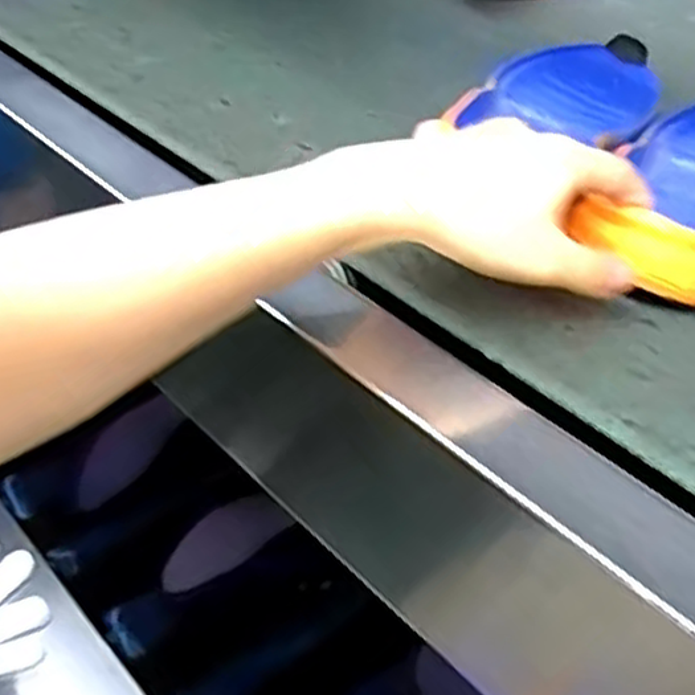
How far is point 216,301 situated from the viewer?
0.289 m

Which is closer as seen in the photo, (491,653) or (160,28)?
(160,28)

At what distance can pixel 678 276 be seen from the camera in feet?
1.286

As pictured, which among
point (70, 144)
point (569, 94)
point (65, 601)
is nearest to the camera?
point (70, 144)

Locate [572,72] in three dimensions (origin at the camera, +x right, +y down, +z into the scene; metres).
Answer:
(0.140, -0.173, 0.547)

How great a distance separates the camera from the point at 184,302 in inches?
10.98

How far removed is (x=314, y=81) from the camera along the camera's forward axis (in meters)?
0.603

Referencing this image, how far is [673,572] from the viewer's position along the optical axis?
27.9 centimetres

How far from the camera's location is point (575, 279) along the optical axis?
1.167 feet

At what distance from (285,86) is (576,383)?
0.321m

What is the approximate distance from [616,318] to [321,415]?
13.74 inches

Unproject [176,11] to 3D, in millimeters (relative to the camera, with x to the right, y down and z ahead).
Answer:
(-130, -256, 645)

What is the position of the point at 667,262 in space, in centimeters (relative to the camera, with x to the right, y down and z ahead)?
(13.9, -3.8, 39.1)

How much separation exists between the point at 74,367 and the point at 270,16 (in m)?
0.504

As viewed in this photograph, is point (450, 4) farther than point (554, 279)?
Yes

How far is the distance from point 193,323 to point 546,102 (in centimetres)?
32.7

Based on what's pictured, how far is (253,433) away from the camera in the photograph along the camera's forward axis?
0.705 metres

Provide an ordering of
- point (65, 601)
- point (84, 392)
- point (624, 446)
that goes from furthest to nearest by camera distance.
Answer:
point (65, 601) > point (624, 446) > point (84, 392)

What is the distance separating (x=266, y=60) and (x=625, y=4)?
1.388 feet

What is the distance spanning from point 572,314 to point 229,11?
414 mm

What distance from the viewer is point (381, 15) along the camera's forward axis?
732mm

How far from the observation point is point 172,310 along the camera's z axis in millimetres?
278

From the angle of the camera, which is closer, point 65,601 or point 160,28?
point 160,28
